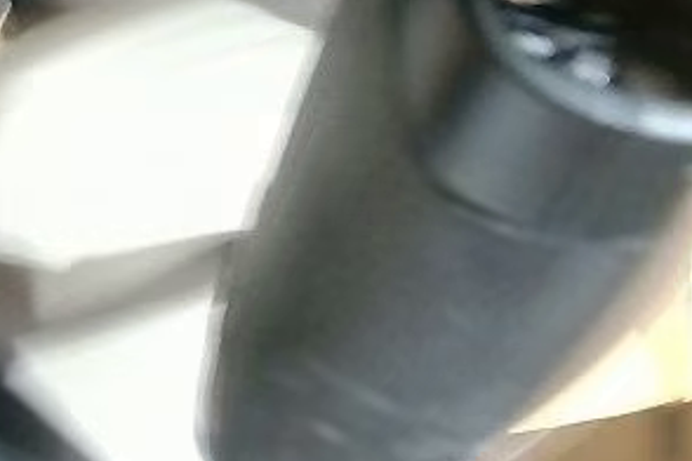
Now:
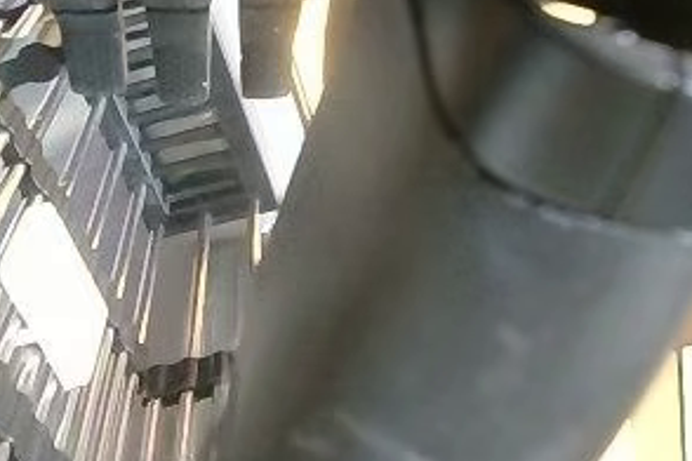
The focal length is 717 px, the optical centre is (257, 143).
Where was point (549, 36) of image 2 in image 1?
on the gripper
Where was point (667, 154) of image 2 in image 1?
on the gripper
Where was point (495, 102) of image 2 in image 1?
on the gripper
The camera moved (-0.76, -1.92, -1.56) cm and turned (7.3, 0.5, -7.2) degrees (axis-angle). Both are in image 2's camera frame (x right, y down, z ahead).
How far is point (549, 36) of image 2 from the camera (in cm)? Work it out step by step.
In image 1: it moves with the camera, so can't triangulate
Estimated depth ~ 4.6 cm
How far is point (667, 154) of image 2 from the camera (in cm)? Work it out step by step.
In image 1: it moves with the camera, so can't triangulate
Estimated depth ~ 4.6 cm
